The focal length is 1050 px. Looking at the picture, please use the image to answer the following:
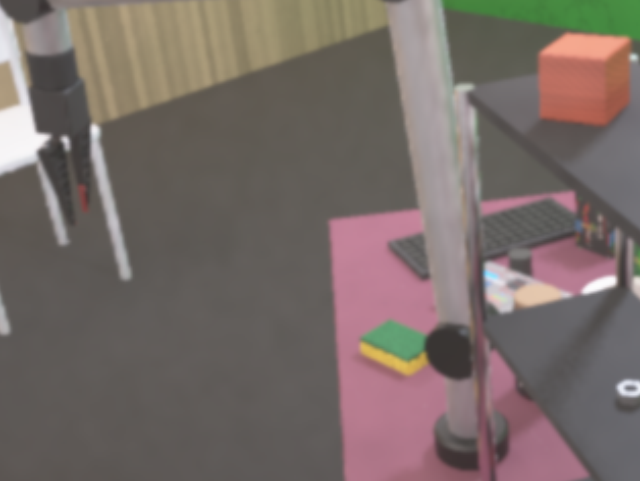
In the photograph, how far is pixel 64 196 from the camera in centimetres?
129.8

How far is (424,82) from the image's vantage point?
0.981 meters

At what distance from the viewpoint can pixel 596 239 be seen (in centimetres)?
155.3

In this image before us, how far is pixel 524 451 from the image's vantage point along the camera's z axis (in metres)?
1.169

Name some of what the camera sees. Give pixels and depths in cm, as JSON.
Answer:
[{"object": "cube", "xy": [583, 78], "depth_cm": 75.8}, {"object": "sponge", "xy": [396, 347], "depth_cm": 135.2}]

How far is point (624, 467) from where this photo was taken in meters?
0.763

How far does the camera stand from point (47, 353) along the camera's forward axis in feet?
9.118
